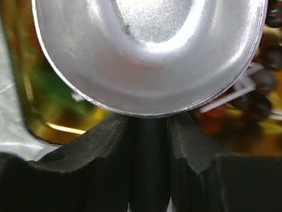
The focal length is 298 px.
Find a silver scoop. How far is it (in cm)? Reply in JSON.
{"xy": [149, 0], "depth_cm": 12.4}
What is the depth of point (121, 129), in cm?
9.9
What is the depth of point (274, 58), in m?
0.141
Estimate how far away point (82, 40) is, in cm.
11.4
